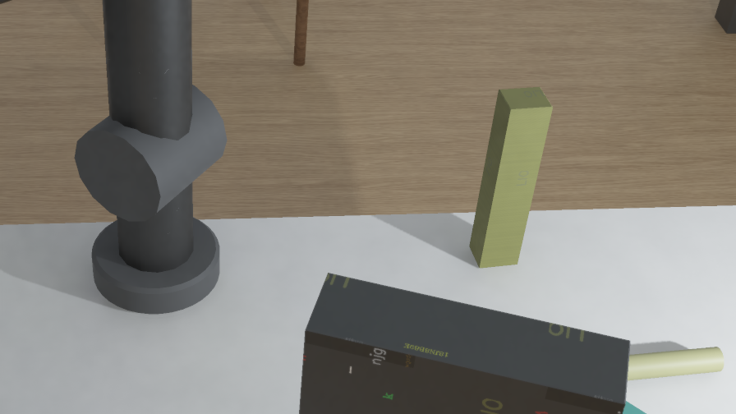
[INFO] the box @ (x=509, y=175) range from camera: 115.6cm
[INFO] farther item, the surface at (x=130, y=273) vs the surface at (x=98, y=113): the surface at (x=98, y=113)
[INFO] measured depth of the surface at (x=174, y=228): 110.9cm
